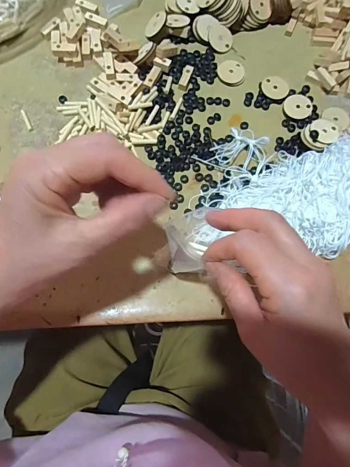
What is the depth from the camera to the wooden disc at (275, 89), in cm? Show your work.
Opposite edges: (260, 88), (289, 88)
True size across the view ≈ 3.7 cm
Apparent size = 289 − 260 = 29 px
Focal length ≈ 310 px
Depth = focal length × true size ÷ apparent size = 310 × 3.7 ÷ 29 = 39.6 cm
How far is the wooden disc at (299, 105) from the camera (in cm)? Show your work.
Opposite edges: (282, 107), (313, 107)
True size across the view ≈ 3.9 cm
Apparent size = 313 − 282 = 31 px
Depth = focal length × true size ÷ apparent size = 310 × 3.9 ÷ 31 = 39.0 cm
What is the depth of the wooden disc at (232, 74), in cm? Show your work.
Opposite edges: (216, 72), (245, 72)
True size across the view ≈ 3.7 cm
Apparent size = 245 − 216 = 29 px
Depth = focal length × true size ÷ apparent size = 310 × 3.7 ÷ 29 = 39.6 cm
